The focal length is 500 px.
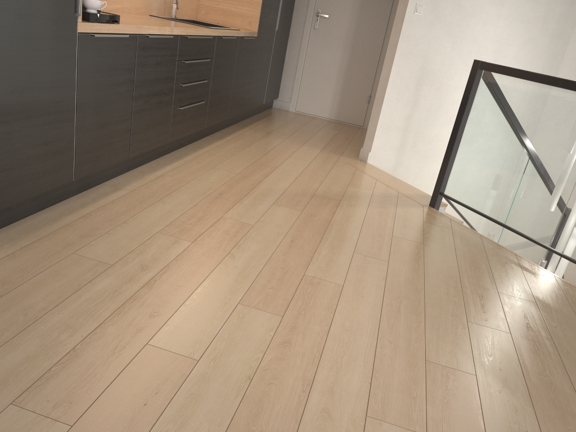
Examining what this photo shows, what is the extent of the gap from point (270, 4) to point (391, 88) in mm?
1519

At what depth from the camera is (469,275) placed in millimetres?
2547

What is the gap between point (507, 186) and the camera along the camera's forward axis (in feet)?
9.87

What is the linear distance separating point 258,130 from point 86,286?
10.1 ft

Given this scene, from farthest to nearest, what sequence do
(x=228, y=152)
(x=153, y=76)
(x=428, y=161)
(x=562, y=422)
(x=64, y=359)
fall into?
1. (x=428, y=161)
2. (x=228, y=152)
3. (x=153, y=76)
4. (x=562, y=422)
5. (x=64, y=359)

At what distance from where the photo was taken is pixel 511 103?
9.73 ft

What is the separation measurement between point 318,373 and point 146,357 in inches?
21.5

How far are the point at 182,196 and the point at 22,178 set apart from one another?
90 cm

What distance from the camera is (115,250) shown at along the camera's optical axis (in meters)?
2.12

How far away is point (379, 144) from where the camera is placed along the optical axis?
430cm

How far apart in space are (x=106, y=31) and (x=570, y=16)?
4.53 metres

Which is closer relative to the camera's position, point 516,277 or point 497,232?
point 516,277

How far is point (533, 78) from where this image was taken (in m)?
2.82

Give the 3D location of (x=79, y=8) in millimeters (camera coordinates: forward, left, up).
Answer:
(2136, 892, 887)

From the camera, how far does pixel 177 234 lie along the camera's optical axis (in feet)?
7.77

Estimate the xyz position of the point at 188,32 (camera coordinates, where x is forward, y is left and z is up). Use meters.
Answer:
(3.22, 0.64, 1.19)

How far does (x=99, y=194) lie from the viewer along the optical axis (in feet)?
8.61

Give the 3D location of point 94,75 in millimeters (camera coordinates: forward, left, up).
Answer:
(2380, 922, 672)

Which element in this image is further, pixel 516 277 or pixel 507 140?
pixel 507 140

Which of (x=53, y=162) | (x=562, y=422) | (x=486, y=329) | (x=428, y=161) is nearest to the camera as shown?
(x=562, y=422)

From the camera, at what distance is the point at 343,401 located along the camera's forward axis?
59.8 inches

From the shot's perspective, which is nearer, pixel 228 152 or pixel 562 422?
pixel 562 422

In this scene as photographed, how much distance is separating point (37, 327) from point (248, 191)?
1690mm
